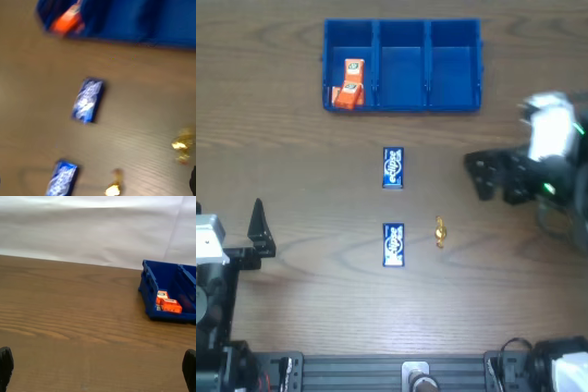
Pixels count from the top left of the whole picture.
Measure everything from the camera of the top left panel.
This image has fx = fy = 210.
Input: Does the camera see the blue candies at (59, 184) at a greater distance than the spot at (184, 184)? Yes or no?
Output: Yes.
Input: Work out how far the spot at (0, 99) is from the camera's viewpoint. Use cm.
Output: ~46.8 cm.
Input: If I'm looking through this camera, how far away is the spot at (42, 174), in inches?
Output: ~14.8 in.
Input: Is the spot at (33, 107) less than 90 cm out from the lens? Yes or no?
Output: Yes.
